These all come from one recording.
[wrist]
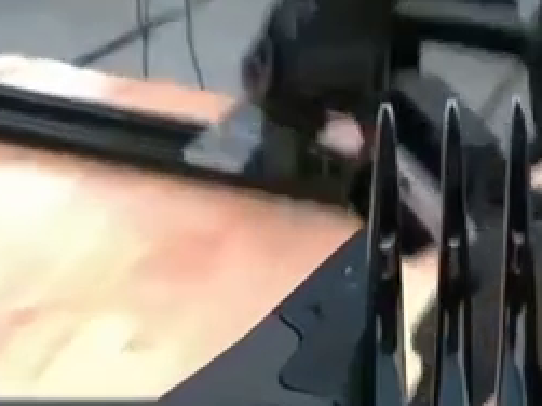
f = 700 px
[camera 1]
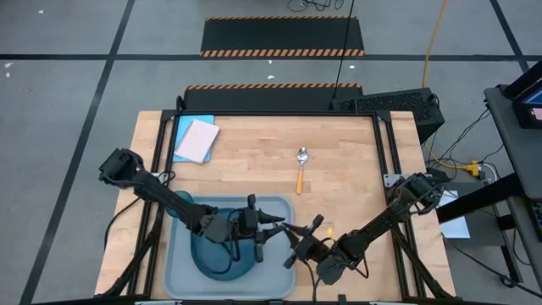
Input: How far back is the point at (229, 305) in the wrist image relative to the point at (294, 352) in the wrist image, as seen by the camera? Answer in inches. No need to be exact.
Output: The gap is 16 in.
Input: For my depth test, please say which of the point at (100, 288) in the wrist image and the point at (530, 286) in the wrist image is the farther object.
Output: The more distant is the point at (100, 288) in the wrist image.
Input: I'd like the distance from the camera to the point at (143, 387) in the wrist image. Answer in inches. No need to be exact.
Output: The depth is 16 in.
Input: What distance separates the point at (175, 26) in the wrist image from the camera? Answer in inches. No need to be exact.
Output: 142 in, roughly.
